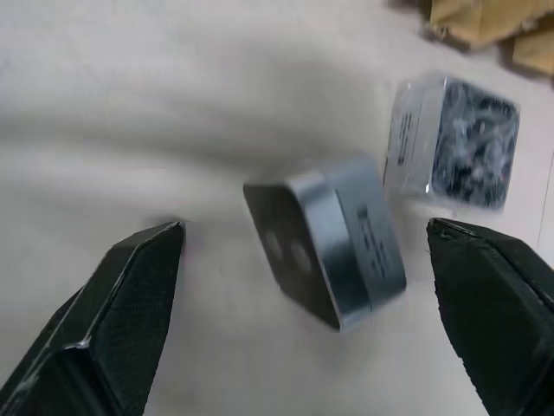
distance from camera to the point at (442, 136)? Reply in plain English.
Answer: From the lens, the point at (442, 136) is about 113 millimeters away.
What is the depth value of the point at (460, 308)? Reply in plain English.
Answer: The point at (460, 308) is at a depth of 81 millimeters.
If you stretched a string from the point at (460, 308) straight to the point at (325, 377), how long would it be? Reply in plain English.
Answer: Between the point at (460, 308) and the point at (325, 377), the distance is 53 millimeters.
Where along the depth axis is the point at (203, 145), counting from the camera? Reply in plain English.
Answer: The distance between the lens and the point at (203, 145) is 102 millimeters.
For the log: distance between the point at (518, 75) and the point at (377, 217)? Reply in plain English.
Answer: Between the point at (518, 75) and the point at (377, 217), the distance is 130 millimeters.
